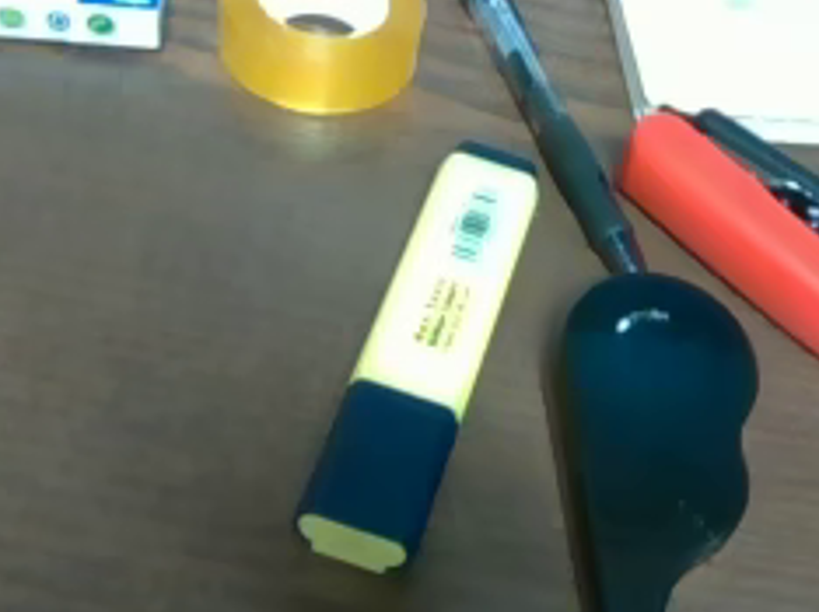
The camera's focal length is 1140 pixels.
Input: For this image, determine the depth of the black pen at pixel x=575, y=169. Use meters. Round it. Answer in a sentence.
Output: Along the camera's viewing axis, the black pen at pixel x=575, y=169 is 0.30 meters out.
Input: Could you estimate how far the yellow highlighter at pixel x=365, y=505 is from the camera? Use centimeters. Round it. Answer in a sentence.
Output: In camera coordinates, the yellow highlighter at pixel x=365, y=505 has a depth of 22 centimeters.
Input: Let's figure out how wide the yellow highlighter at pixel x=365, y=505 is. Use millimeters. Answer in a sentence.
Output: Edge to edge, the yellow highlighter at pixel x=365, y=505 spans 24 millimeters.
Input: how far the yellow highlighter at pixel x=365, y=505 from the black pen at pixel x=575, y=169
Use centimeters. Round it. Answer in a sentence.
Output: The direct distance between the yellow highlighter at pixel x=365, y=505 and the black pen at pixel x=575, y=169 works out to 12 centimeters.
